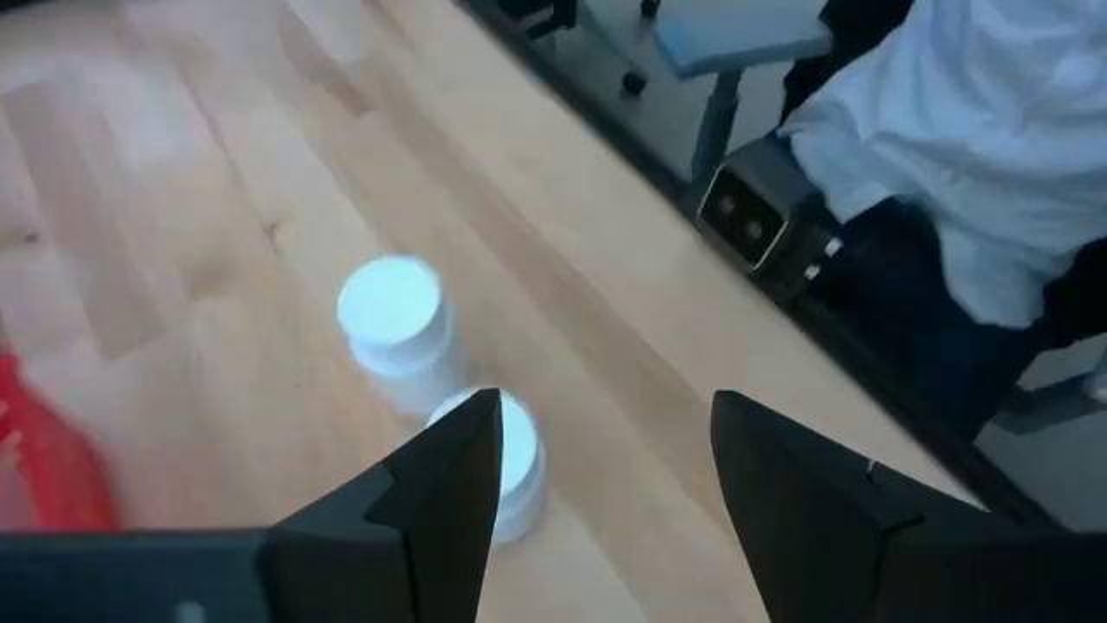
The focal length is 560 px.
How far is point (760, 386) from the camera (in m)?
0.232
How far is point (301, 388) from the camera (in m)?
0.246
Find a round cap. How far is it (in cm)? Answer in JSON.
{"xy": [393, 314], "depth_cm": 18.6}
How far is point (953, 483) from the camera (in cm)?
21.6
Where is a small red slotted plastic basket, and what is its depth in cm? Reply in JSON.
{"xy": [47, 450], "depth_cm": 18.7}
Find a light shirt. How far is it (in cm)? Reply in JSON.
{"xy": [955, 123], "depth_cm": 55.0}
